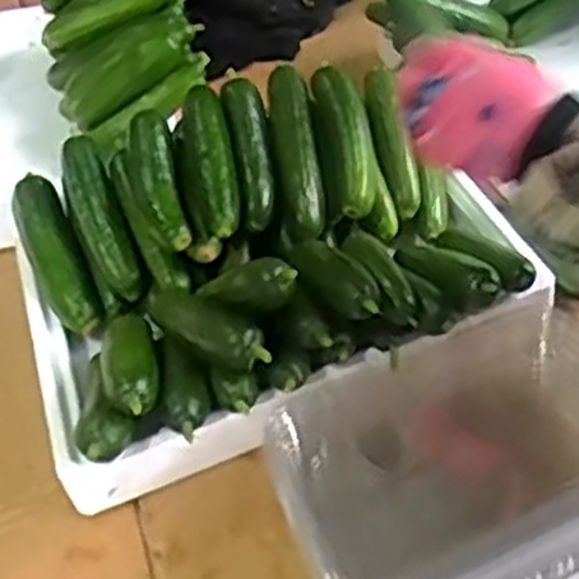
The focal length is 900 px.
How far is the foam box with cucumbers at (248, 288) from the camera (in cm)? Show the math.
Endpoints: (57, 476), (517, 244)
Real size ≈ 38.8 cm
Size in the image = √((517 − 57)² + (476 − 244)²) = 515 px
Depth = focal length × real size ÷ size in the image = 900 × 38.8 ÷ 515 = 67.8 cm
